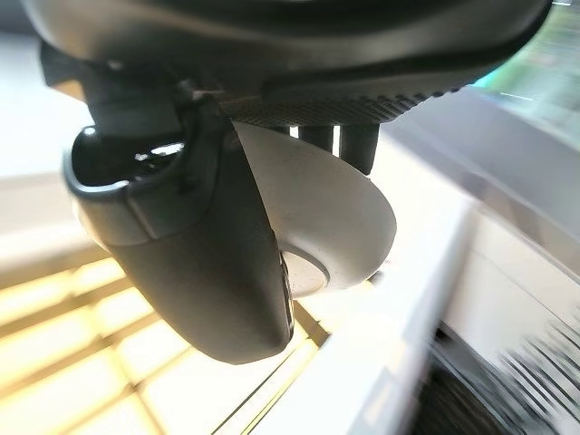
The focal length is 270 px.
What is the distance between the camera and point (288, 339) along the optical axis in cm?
10.3

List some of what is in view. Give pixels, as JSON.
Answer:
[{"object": "plate", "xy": [331, 222]}]

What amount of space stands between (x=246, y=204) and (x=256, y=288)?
0.025 m

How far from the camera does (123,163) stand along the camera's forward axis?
0.054 meters

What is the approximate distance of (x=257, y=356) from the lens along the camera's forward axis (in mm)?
99

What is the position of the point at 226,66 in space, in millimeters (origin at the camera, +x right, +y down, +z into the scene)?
(-11, -27, 46)

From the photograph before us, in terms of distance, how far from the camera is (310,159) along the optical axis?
9.7 cm

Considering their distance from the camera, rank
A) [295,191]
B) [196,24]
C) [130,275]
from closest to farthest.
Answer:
[196,24] < [130,275] < [295,191]

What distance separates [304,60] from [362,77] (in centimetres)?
1.2

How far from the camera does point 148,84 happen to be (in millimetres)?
47

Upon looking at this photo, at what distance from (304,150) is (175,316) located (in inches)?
2.61

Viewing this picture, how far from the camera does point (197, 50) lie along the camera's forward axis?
4.3cm

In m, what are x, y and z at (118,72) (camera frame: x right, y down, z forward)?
(-0.028, -0.025, 0.045)

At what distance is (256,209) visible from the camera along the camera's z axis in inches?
2.73

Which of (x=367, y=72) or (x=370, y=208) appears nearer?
(x=367, y=72)

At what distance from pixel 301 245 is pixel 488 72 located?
7.6 centimetres

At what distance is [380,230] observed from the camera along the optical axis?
120 millimetres

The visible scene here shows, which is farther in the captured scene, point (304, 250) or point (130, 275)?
point (304, 250)
